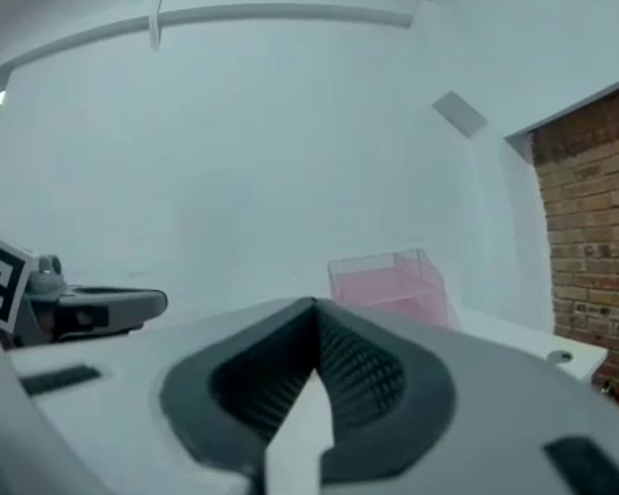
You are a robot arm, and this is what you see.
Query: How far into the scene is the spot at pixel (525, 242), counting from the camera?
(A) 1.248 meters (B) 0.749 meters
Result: B
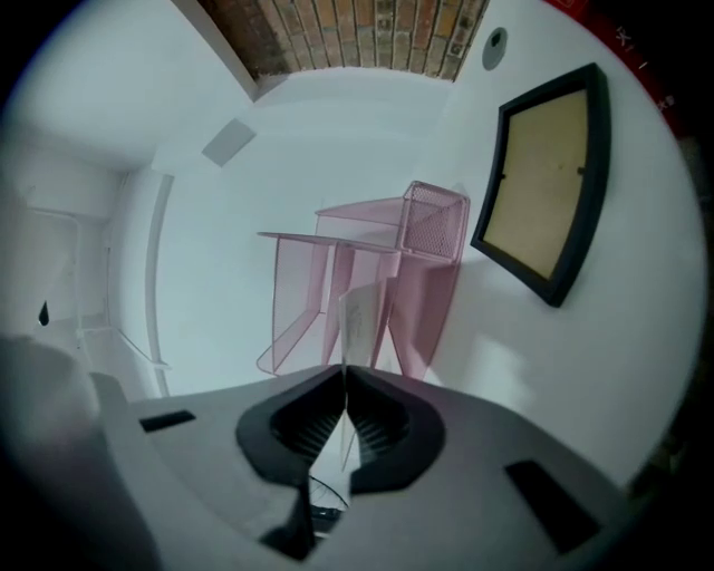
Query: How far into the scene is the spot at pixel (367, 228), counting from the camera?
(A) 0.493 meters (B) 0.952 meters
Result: A
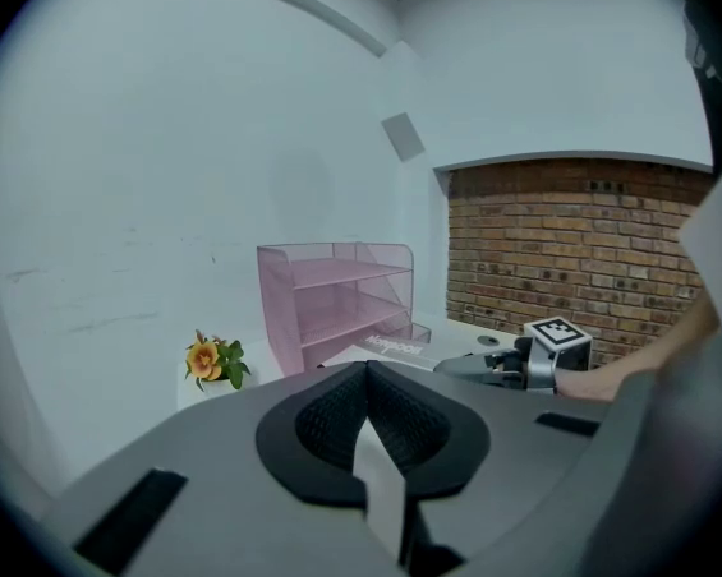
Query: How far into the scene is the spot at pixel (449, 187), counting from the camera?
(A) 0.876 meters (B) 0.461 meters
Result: A
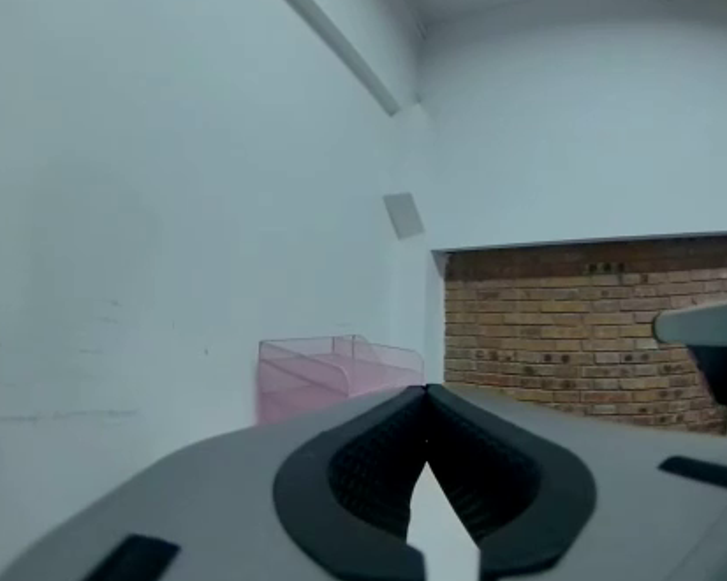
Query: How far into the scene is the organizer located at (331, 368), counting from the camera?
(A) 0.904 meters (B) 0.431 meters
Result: B
